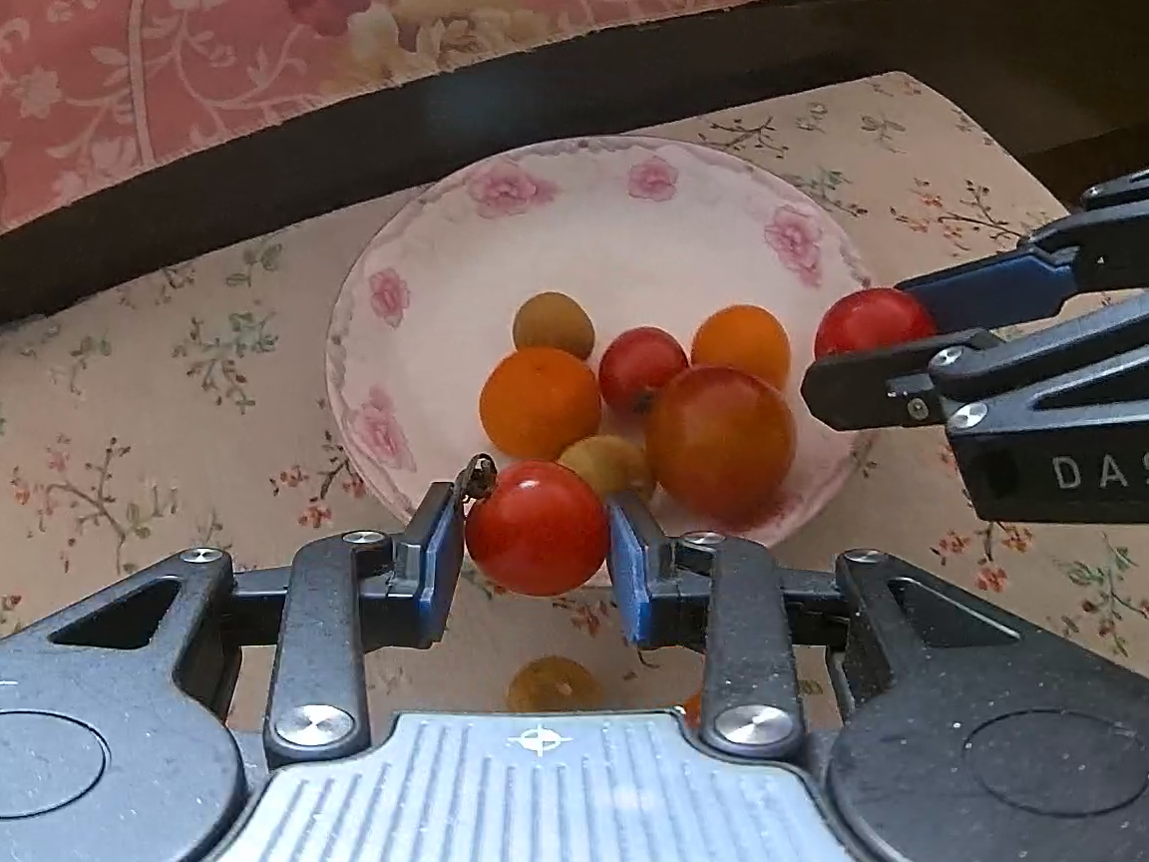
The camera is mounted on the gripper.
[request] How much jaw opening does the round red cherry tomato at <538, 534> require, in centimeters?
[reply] Approx. 2.6cm.
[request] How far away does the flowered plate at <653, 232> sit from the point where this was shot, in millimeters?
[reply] Approx. 285mm.
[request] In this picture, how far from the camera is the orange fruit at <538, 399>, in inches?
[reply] Approx. 8.4in.
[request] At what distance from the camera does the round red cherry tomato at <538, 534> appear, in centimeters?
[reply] Approx. 13.8cm.
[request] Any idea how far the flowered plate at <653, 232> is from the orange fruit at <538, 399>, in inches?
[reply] Approx. 4.0in.
